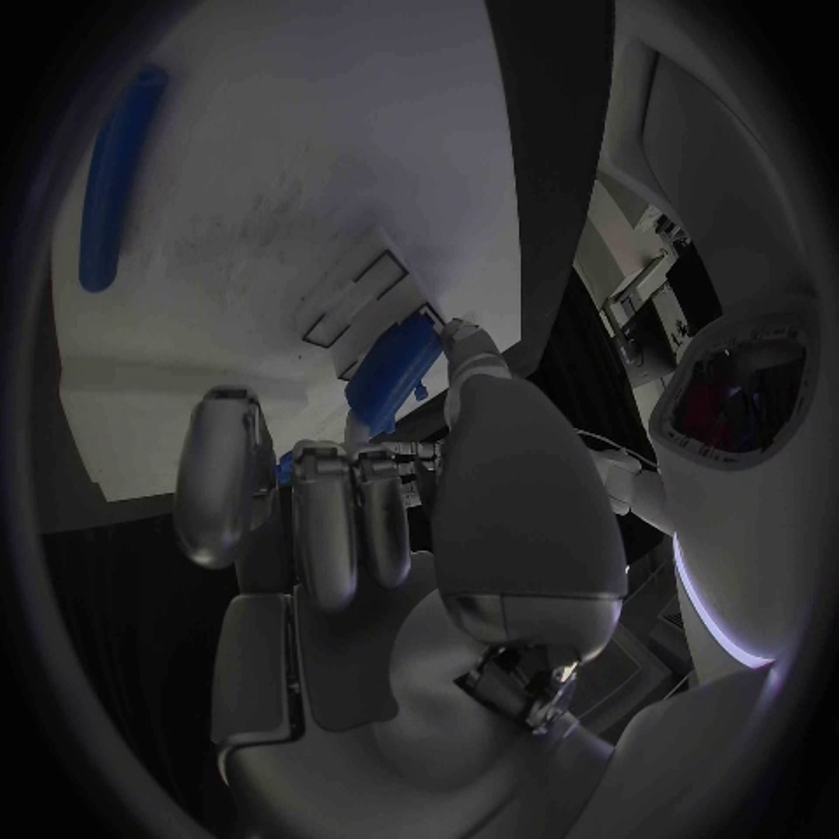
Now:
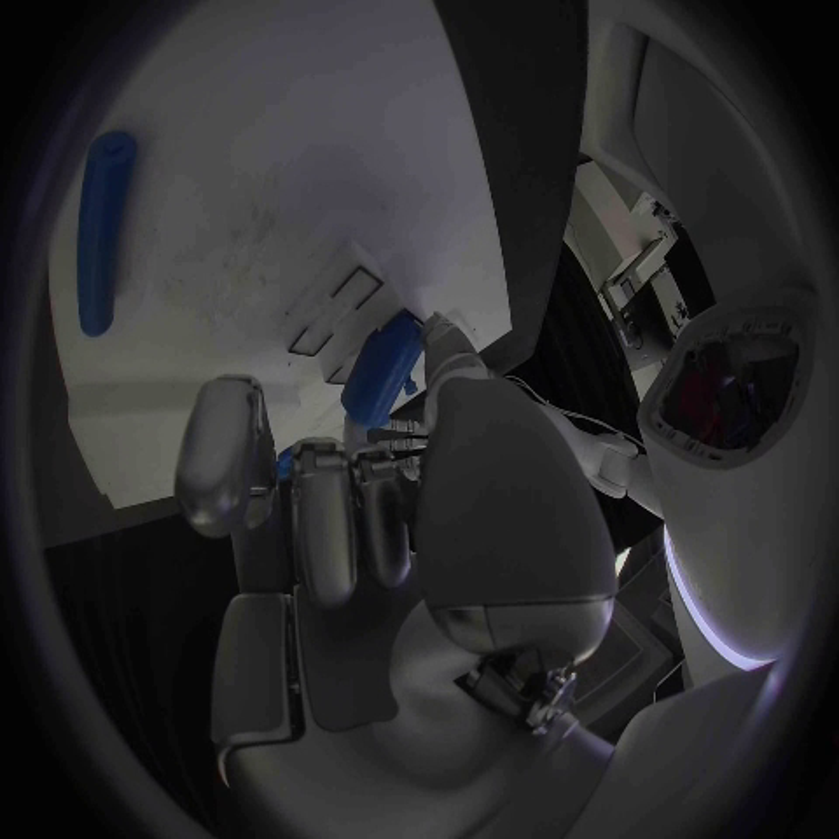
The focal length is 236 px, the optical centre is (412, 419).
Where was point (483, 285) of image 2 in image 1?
[499, 291]
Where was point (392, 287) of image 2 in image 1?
[414, 280]
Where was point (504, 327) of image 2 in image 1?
[514, 337]
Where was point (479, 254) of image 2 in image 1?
[499, 257]
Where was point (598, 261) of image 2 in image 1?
[600, 278]
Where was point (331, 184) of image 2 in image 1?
[364, 161]
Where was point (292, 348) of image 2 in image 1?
[306, 337]
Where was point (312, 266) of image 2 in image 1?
[334, 249]
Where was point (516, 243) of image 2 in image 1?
[534, 249]
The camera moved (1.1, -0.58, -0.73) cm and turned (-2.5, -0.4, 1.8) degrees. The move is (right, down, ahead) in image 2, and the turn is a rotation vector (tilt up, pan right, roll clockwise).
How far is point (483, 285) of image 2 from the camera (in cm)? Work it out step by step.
Same point in image 1: (499, 291)
Lens distortion: too large to triangulate
Depth by eye ≈ 18.1 cm
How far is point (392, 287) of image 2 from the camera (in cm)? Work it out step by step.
Same point in image 1: (414, 280)
Lens distortion: too large to triangulate
Depth by eye ≈ 11.5 cm
